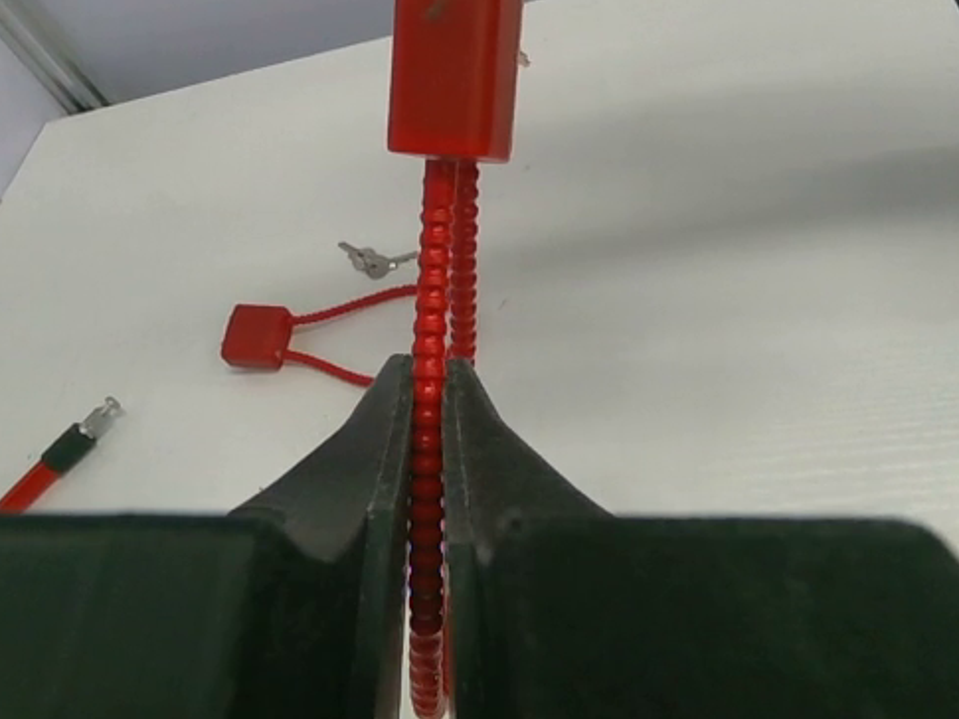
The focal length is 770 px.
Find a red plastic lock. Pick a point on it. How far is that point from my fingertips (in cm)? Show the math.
Where the fingertips would meet: pixel (425, 371), depth ≈ 14.9 cm
Red plastic lock: pixel (461, 6), depth ≈ 11.7 cm
Forward = object depth − fingertip depth = 11.7 − 14.9 = -3.2 cm
Right of the fingertips ≈ 0.6 cm
Down from the fingertips ≈ -6.0 cm
Straight-line distance = √(forward² + right² + down²) = √((-3.2)² + 0.6² + (-6.0)²) = 6.8 cm
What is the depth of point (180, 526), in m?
0.03
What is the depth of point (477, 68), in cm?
11.8
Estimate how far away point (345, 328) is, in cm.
42.4
